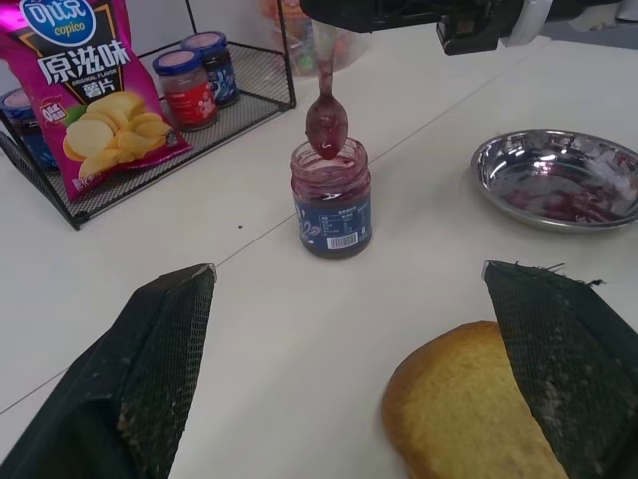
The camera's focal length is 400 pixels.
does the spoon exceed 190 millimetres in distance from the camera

Yep.

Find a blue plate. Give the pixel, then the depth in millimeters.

Not found.

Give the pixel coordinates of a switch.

Switch not visible.

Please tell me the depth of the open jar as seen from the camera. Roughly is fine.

273 millimetres.

